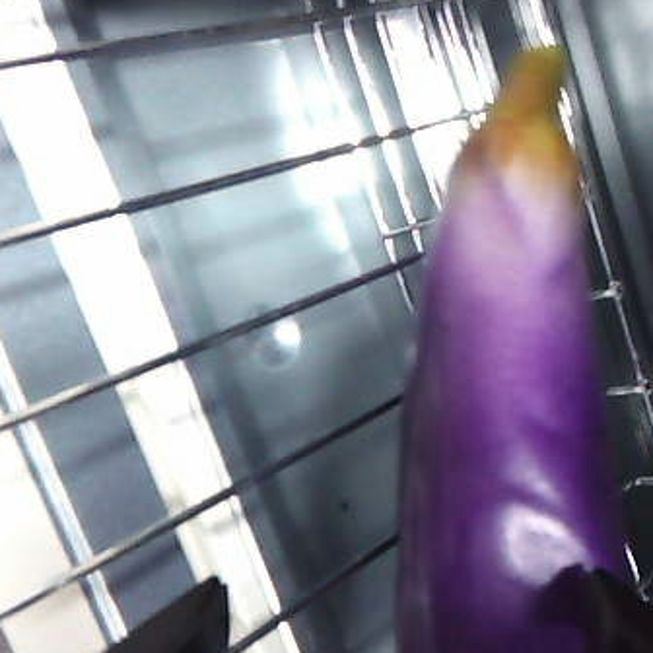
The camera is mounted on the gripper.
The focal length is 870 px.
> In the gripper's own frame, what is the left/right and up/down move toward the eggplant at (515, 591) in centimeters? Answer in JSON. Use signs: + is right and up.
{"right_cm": 1.4, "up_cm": 0.6}
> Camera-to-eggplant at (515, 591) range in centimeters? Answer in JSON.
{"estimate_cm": 11.6}
